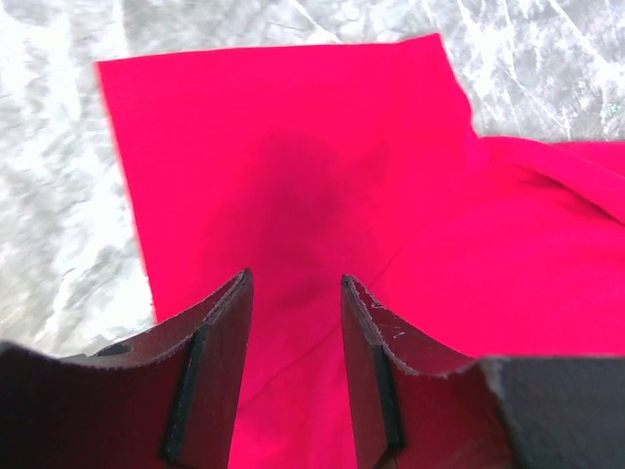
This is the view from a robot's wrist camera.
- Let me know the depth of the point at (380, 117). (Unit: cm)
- roughly 19.7cm
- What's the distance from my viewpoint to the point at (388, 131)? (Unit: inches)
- roughly 7.8in
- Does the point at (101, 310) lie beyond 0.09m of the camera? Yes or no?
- yes
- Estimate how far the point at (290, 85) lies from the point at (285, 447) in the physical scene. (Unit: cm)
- roughly 18.9cm
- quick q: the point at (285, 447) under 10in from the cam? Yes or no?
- yes
